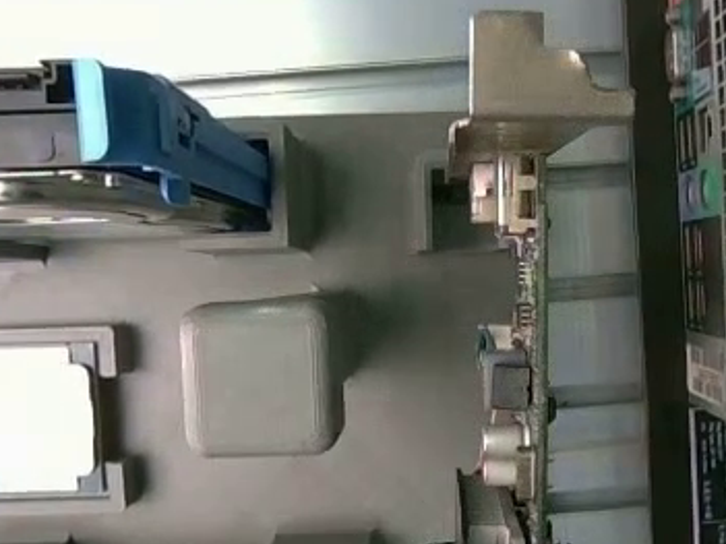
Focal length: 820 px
Prompt: Please report the distance between the lens and the surface at column 485, row 147. (in metres) Just the number.
Response: 0.148

Prompt: what depth is the surface at column 34, row 36 at
(in metres) Just the number.
Response: 0.311

Prompt: Looking at this photo, is the surface at column 89, row 149 or the surface at column 79, row 443 farther from where the picture was taken?
Response: surface at column 79, row 443

Prompt: Estimate the distance between the camera and the surface at column 315, row 501. (in metres) Just the number.
Response: 0.294

Prompt: Can you estimate how far the surface at column 485, row 147 is from the surface at column 34, row 36? (in metres) Just the number.
Response: 0.222

Prompt: What is the distance between the surface at column 315, row 501 and the surface at column 485, row 170, measured point to point? (in metres) Just the number.
Response: 0.173

Prompt: depth of the surface at column 685, row 309
(in metres) Just the number.
Response: 0.269

Prompt: So how far away from us is the surface at column 485, row 170 in this picture? (in metres) Just the number.
Response: 0.162

